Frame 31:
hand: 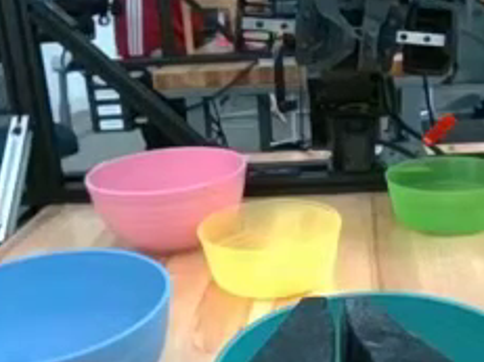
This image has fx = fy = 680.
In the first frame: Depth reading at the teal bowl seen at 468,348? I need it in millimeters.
333 mm
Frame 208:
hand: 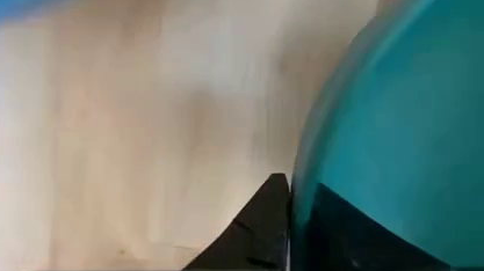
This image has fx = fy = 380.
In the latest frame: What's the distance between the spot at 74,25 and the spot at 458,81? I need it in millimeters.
154 mm
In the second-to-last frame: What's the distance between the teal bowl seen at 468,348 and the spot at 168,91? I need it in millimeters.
1708 mm
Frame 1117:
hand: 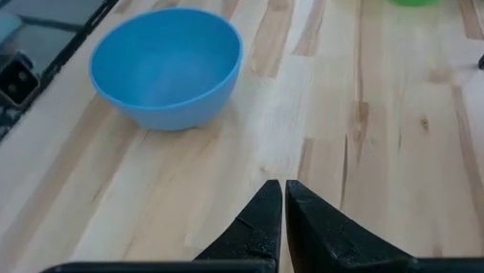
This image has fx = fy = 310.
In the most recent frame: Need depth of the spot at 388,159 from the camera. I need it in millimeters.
307 mm
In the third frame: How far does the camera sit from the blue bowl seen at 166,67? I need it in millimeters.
384 mm
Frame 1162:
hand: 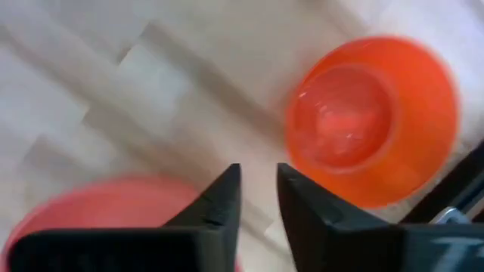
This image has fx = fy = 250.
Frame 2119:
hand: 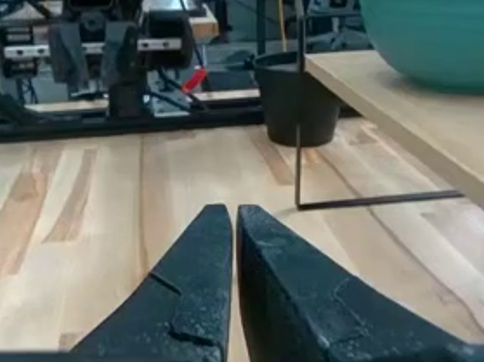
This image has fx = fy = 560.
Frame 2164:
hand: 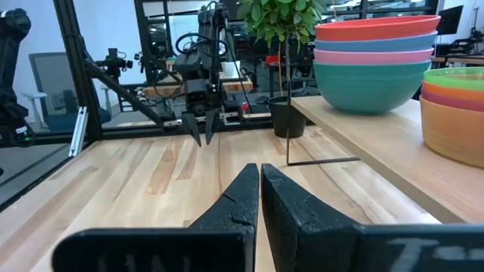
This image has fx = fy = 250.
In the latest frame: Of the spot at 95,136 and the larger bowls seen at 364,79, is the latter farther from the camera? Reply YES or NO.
NO
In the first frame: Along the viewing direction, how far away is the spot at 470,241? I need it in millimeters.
601 mm
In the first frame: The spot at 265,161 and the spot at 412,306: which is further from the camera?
The spot at 265,161
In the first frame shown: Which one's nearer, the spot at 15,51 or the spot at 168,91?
The spot at 15,51
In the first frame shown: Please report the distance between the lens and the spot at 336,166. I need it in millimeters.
774 mm
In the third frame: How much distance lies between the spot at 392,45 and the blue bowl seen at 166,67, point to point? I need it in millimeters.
298 mm
